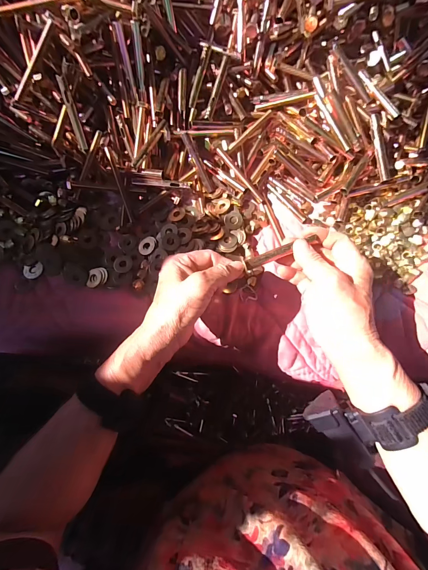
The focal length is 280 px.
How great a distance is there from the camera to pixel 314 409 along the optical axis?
30.0cm

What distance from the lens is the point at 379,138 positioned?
0.365 metres

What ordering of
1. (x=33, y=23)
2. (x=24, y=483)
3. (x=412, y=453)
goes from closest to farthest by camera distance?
(x=24, y=483) < (x=412, y=453) < (x=33, y=23)

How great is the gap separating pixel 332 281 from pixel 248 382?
45.4cm

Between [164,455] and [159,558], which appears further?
[164,455]

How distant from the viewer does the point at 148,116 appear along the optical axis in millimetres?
392

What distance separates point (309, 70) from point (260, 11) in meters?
0.102

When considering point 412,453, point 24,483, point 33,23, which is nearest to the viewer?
point 24,483

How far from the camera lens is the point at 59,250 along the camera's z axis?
37.1 centimetres

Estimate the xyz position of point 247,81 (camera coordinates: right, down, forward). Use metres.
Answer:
(0.049, -0.297, 0.412)

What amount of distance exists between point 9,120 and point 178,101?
0.743 feet

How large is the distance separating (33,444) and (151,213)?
0.297 metres

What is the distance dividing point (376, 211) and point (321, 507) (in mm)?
355

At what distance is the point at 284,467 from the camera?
0.372 meters

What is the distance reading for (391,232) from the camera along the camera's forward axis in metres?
0.379

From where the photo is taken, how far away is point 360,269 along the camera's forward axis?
278mm

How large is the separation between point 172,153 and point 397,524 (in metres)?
0.557

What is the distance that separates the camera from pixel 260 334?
0.359 meters

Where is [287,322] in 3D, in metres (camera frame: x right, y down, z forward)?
(0.092, 0.048, 0.356)

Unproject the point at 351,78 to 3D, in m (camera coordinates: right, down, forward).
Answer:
(0.184, -0.277, 0.377)

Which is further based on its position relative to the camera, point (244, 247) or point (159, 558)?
point (244, 247)

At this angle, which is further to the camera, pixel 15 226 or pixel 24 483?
pixel 15 226

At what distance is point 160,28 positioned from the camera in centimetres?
36.2
